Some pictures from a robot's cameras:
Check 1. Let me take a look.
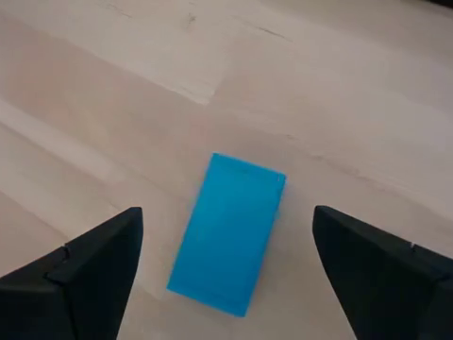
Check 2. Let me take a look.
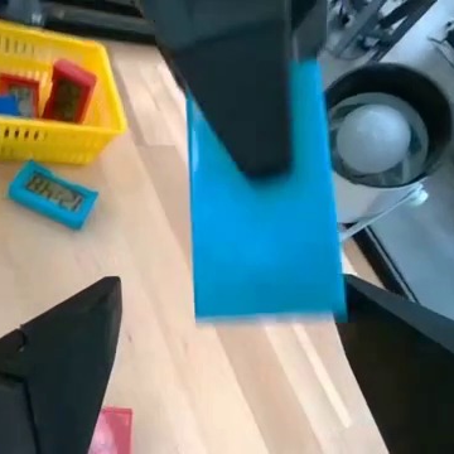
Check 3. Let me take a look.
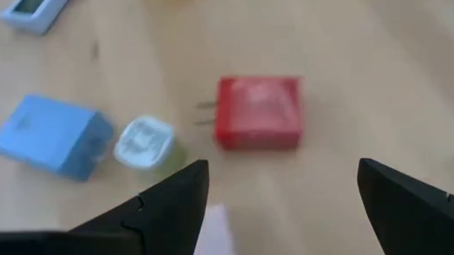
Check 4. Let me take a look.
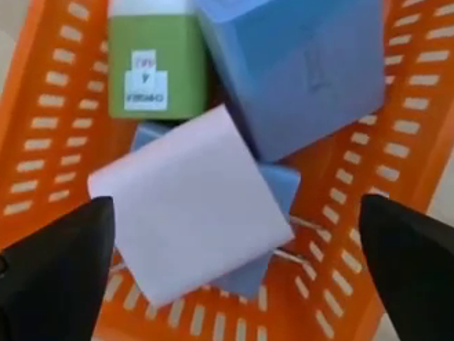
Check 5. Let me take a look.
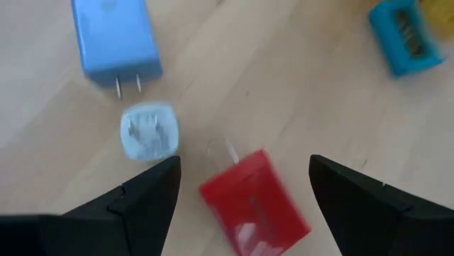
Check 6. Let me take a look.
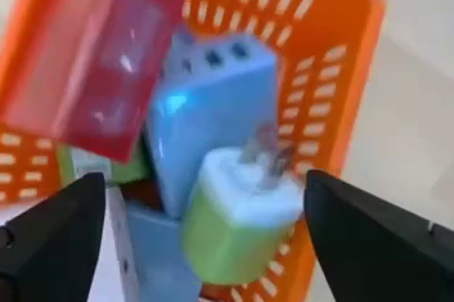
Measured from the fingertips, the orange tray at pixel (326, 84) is 6.5 cm away.
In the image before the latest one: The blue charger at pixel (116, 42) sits 10.8 cm from the gripper's fingertips.
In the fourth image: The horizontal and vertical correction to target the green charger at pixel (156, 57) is 2.3 cm left and 3.3 cm up.
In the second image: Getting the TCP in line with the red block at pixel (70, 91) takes 11.7 cm left and 4.0 cm up.
